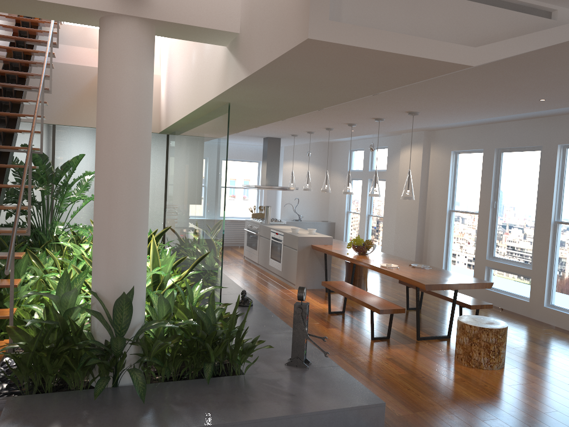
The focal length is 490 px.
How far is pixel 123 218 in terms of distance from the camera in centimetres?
295

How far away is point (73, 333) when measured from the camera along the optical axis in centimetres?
292

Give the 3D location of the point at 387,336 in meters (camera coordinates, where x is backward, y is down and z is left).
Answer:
(-5.44, 1.35, -1.13)

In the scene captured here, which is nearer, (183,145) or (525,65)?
(525,65)

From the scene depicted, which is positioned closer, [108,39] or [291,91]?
[108,39]

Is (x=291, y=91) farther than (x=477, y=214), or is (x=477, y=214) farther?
(x=477, y=214)

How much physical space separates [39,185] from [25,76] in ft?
3.92

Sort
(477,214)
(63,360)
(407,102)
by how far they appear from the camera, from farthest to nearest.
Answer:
(477,214) > (407,102) > (63,360)

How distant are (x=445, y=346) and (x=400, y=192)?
4.54 metres

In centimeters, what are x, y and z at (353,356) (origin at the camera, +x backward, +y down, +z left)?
(-482, 139, -68)

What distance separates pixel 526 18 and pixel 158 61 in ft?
18.5

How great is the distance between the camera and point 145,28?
2.94m

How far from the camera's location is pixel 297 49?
7.41 ft

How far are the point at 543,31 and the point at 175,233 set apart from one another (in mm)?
4785

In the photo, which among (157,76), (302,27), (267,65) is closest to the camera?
(302,27)

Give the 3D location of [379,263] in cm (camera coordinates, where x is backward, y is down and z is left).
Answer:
(-618, 63, -119)

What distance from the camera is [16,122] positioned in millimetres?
4849

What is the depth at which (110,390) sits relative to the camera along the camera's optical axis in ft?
9.63

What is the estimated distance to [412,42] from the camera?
7.39ft

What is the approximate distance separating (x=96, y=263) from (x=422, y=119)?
175 inches

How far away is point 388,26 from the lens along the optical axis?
7.71 ft

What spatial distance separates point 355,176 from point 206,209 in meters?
7.23

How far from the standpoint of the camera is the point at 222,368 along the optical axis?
3.44m
